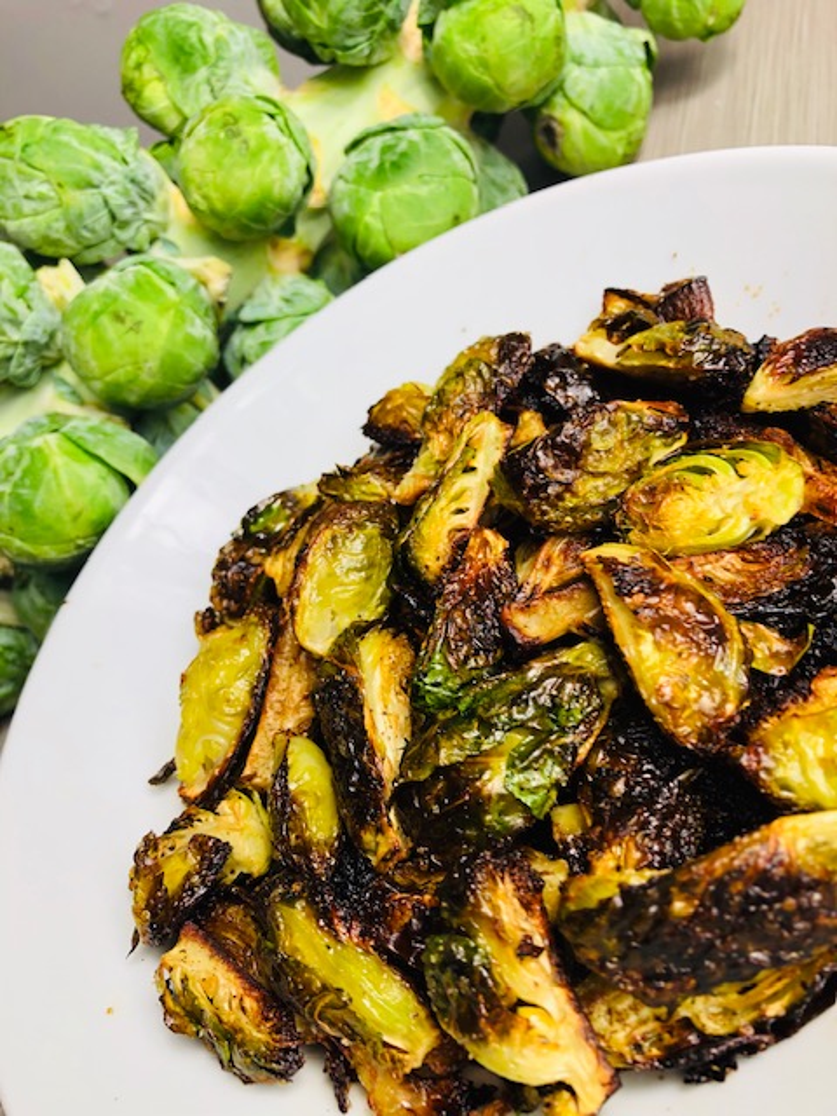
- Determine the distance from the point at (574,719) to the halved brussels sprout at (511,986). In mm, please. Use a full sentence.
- Measured in 3D, the distance from the point at (574,719) to the halved brussels sprout at (511,986) is 44 mm.
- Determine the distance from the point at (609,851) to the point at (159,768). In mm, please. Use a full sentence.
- Measured in 3D, the distance from the point at (609,851) to the point at (159,768) is 106 mm.
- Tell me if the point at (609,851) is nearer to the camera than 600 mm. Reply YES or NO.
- YES
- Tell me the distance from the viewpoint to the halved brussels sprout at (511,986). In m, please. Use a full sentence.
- The camera sees the halved brussels sprout at (511,986) at a depth of 0.261 m.
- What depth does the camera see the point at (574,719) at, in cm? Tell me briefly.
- The depth of the point at (574,719) is 28.0 cm.
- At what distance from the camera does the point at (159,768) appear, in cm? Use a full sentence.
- The range from the camera to the point at (159,768) is 33.9 cm.
